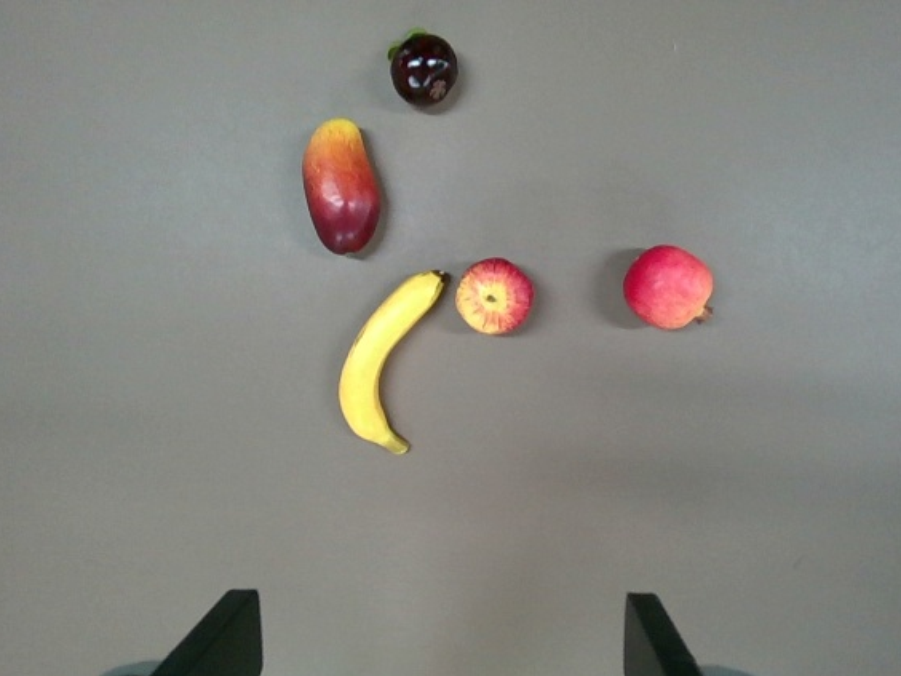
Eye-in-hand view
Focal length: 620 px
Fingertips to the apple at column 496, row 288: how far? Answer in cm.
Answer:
42.9
